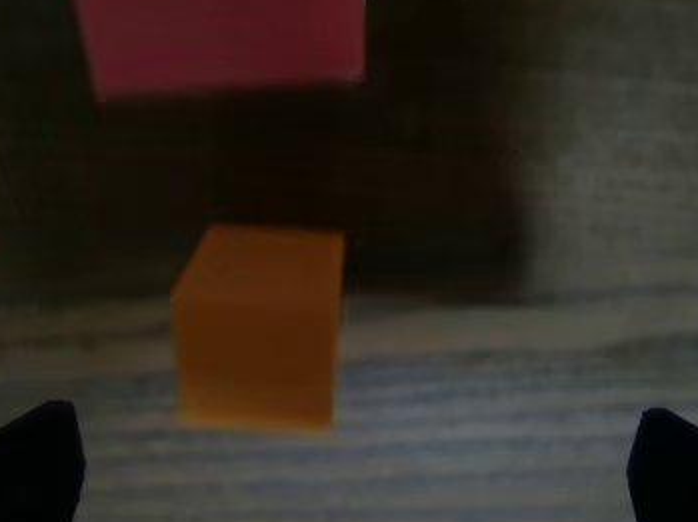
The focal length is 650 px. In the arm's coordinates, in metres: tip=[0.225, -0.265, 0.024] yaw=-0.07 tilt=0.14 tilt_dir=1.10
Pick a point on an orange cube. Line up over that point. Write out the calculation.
Orange cube: at (259, 327)
Going straight down, the gripper lands at: (351, 326)
Error right in the picture: about -0.014 m
Error up in the picture: about 0.016 m
Picture right, in the arm's axes = (cos(yaw), sin(yaw)) = (cos(-0.07), sin(-0.07)) = (0.998, -0.070)
Picture up, in the arm's axes = (-sin(yaw), cos(yaw)) = (0.070, 0.998)
Move = error right * picture right + error up * picture up = -0.014 * (0.998, -0.070) + 0.016 * (0.070, 0.998) = (-0.013, 0.017) m
Target = tip + move = (0.225, -0.265) + (-0.013, 0.017) = (0.212, -0.248) m
Length of the move = sqrt((-0.013)^2 + 0.017^2) = 0.021 m
Lined up already (within 0.02 m)? 0.021 >= 0.02, so no
